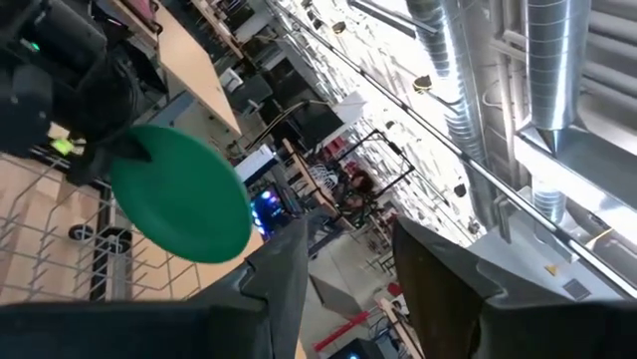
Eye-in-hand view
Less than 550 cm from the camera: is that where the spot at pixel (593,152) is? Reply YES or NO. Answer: YES
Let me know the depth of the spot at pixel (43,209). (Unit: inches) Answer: 26.9 in
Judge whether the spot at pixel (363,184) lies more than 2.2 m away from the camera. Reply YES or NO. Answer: YES
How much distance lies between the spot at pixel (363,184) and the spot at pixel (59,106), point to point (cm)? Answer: 380.0 cm
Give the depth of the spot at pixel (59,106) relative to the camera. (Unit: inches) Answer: 14.9 in
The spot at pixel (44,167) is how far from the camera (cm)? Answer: 75.6 cm
